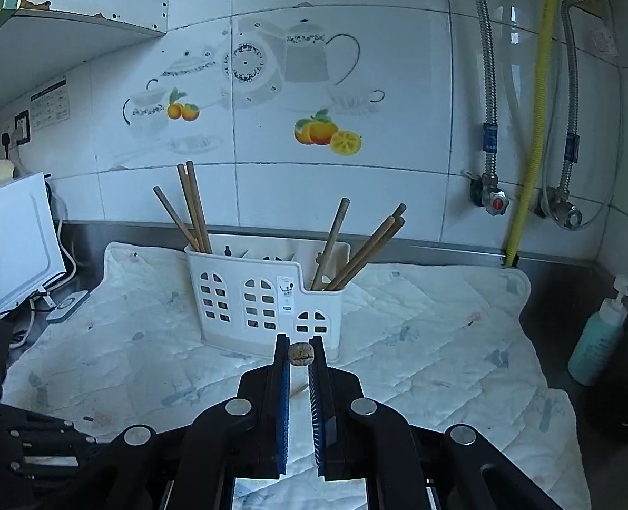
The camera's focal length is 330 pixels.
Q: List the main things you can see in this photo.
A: There is a white slotted holder with wooden sticks, a black gripper, a quilted cloth, a yellow hose, metal hoses with valves, a pump bottle, a white object on the left and tiles decorated with fruit and teapots.
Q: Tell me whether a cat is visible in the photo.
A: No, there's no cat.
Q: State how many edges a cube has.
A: A cube has twelve edges.
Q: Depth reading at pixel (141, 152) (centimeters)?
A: 51.6 centimetres.
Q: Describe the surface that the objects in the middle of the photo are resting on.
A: They rest on a pale quilted cloth with faint bluish patterns, spread over a counter by a tiled wall.
